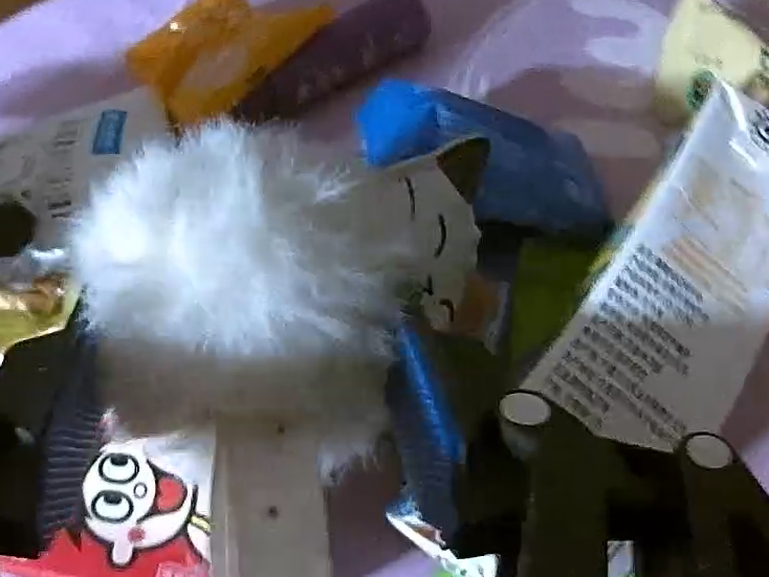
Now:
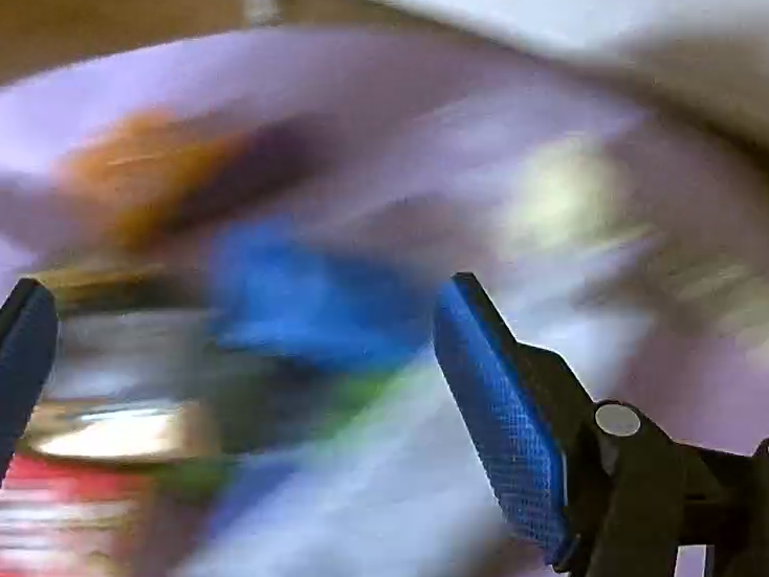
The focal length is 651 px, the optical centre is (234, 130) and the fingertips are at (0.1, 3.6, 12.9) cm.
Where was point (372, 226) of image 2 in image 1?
[495, 99]
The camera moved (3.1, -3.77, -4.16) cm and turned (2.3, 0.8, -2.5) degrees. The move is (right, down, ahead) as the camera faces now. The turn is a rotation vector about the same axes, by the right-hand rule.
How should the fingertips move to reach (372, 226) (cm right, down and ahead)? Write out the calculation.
In image 1: (495, 99)
Lens distortion: small
With the camera's turn undone = (495, 99) rotated by (-2.3, -0.8, 2.5) degrees = (485, 136)
Shift in x = 485 - 372 = 113 px
Pixels from centre = 485 - 234 = 251 px
Depth = (focal length × move right - pixels from centre × move ahead) / shift = (651 × 3.1 - 251 × (-4.16)) / 113 = (2018.1 - (-1044.16)) / 113 = 3062.26 / 113 = 27.1 cm
Right of the camera ≈ 5.9 cm
Down from the camera ≈ 4.1 cm
From the fingertips = (right, down, depth) - fingertips = (5.9, 4.1, 27.1) - (0.1, 3.6, 12.9) = (5.8, 0.5, 14.2) cm
Between the fingers? no
